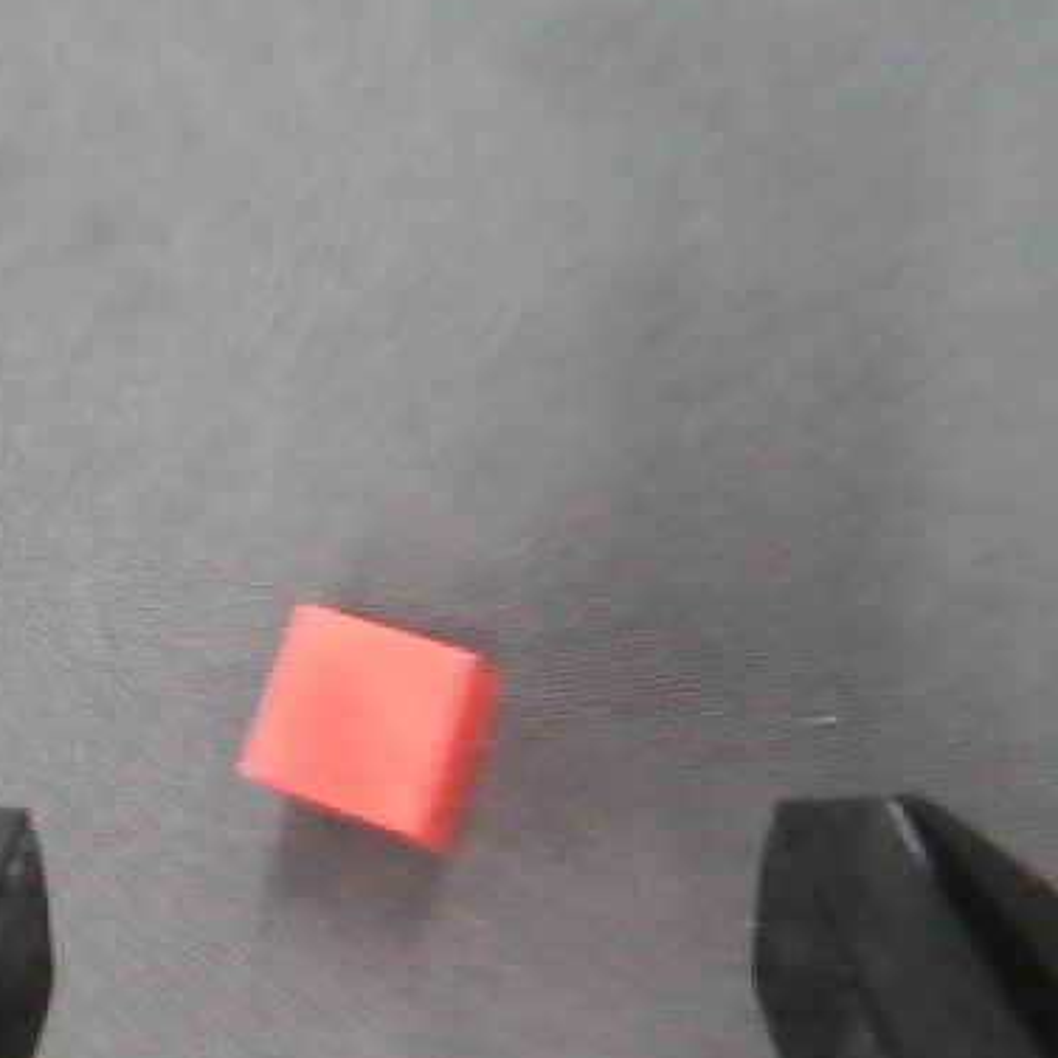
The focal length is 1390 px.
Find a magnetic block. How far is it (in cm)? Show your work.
Position in the image: (375, 713)
Opposite edges: (268, 689), (476, 759)
Span in pixels = sqrt((476 - 268)^2 + (759 - 689)^2) = 219 px
True span ≈ 4.2 cm
Depth = focal length * true span / span in pixels = 1390 * 4.2 / 219 = 26.7 cm
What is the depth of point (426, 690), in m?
0.245
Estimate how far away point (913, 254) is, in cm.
29.3
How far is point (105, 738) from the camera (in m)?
0.284
